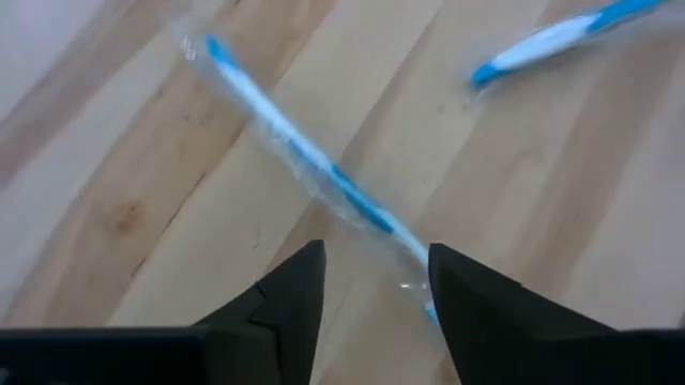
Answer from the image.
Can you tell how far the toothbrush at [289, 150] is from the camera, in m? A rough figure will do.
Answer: The camera is 0.16 metres from the toothbrush at [289, 150].
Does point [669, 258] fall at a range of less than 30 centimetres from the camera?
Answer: Yes.
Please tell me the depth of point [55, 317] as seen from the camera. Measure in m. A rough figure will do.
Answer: Its depth is about 0.14 metres.
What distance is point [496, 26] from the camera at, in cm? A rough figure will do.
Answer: Close to 18 centimetres.
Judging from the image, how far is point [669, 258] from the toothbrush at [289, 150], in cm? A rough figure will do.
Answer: Somewhere around 20 centimetres.
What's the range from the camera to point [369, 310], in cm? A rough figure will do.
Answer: Close to 16 centimetres.
